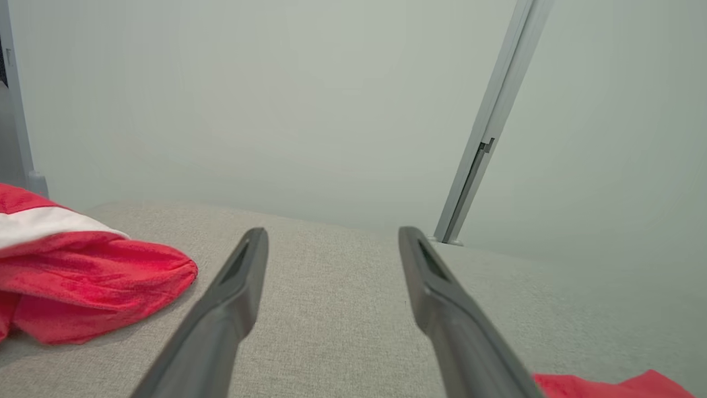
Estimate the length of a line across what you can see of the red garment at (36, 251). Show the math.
True size ≈ 11.4 cm
Edge pixels: (22, 189), (58, 342)
Size in pixels = √((58 − 22)² + (342 − 189)²) = 157 px
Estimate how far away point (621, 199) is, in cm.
78.2
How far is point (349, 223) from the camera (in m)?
0.808
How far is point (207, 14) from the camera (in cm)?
61.1
